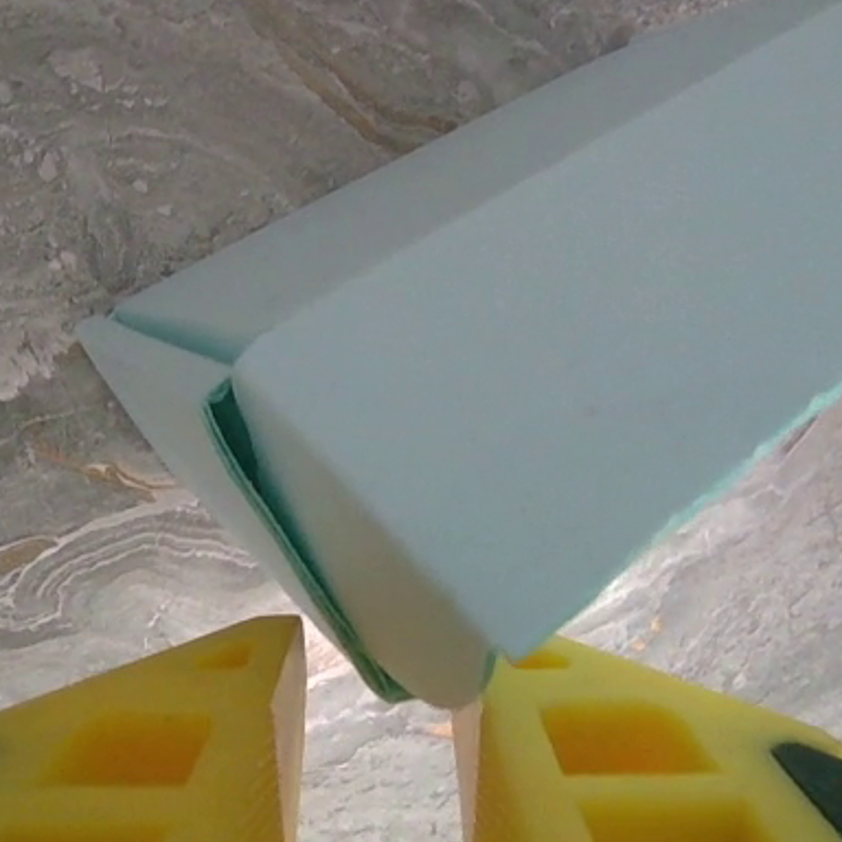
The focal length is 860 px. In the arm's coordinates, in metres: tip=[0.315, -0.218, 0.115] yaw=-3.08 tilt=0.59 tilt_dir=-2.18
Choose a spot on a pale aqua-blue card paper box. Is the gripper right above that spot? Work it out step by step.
Pale aqua-blue card paper box: at (448, 389)
Where the gripper would land: (375, 664)
Gap right in the picture ≈ 0.000 m
Gap up in the picture ≈ 0.031 m
Picture right, in the arm's axes = (cos(yaw), sin(yaw)) = (cos(-3.08), sin(-3.08)) = (-0.998, -0.062)
Picture up, in the arm's axes = (-sin(yaw), cos(yaw)) = (0.062, -0.998)
Move = gap right × picture right + gap up × picture up = 0.000 × (-0.998, -0.062) + 0.031 × (0.062, -0.998) = (0.002, -0.031) m
Target = tip + move = (0.315, -0.218) + (0.002, -0.031) = (0.317, -0.249) m
Length of the move = √(0.002² + (-0.031)²) = 0.031 m
Lined up (within 0.02 m)? 0.031 ≥ 0.02, so no
